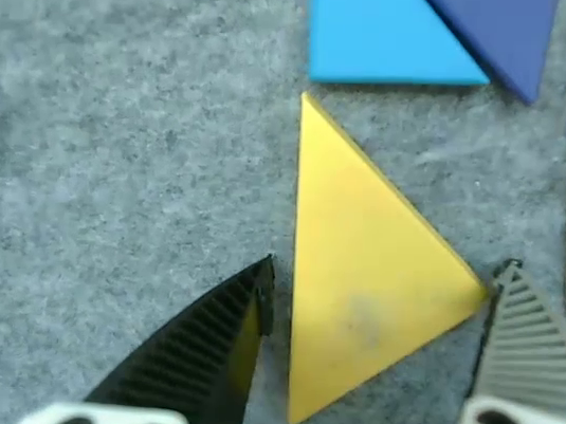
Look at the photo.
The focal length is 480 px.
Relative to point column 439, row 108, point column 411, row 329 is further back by 2.0cm.
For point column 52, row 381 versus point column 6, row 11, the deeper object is point column 52, row 381.
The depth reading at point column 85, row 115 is 11.0cm.
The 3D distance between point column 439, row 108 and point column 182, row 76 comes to 5.7cm.
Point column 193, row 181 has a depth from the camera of 11.6cm.
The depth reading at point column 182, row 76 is 10.5cm.
